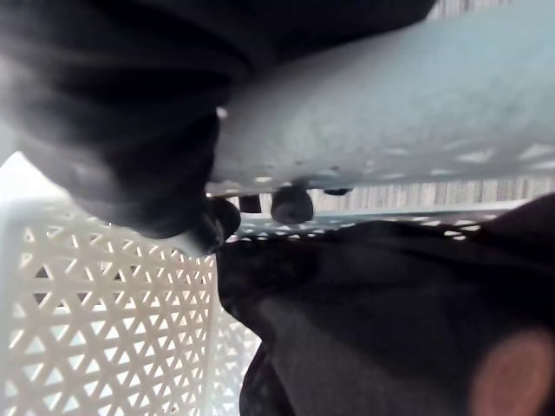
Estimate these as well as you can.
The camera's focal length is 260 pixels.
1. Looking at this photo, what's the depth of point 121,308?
approx. 0.151 metres
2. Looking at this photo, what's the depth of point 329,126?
approx. 0.066 metres
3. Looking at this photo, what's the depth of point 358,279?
approx. 0.148 metres
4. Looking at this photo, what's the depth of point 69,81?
approx. 0.036 metres
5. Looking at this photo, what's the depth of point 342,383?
approx. 0.143 metres
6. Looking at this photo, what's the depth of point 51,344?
approx. 0.122 metres
